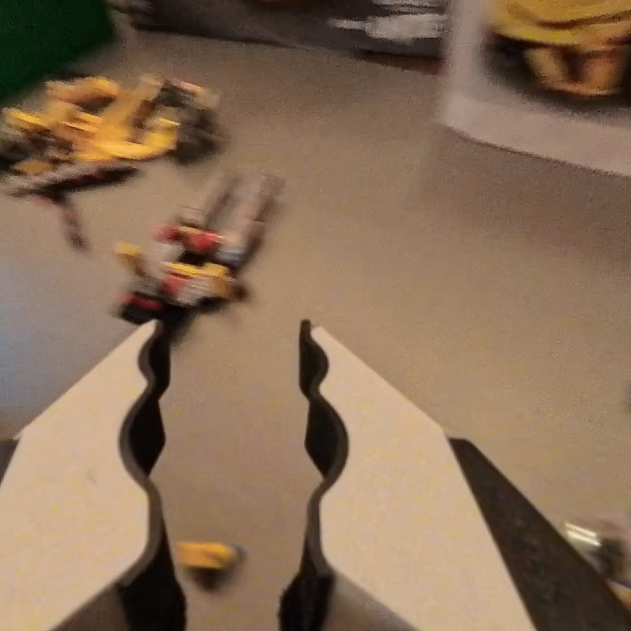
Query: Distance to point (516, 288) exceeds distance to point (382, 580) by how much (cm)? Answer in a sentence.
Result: Point (516, 288) sits 22.8 cm further back.
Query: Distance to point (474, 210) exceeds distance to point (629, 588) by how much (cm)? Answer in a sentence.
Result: Point (474, 210) sits 15.8 cm further back.
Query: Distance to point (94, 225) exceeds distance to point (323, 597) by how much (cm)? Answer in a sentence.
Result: Point (94, 225) sits 31.9 cm further back.
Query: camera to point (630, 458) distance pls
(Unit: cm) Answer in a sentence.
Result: I'd say 22.4 cm.
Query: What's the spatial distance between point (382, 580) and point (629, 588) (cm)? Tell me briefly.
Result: Roughly 16.3 cm in a straight line.
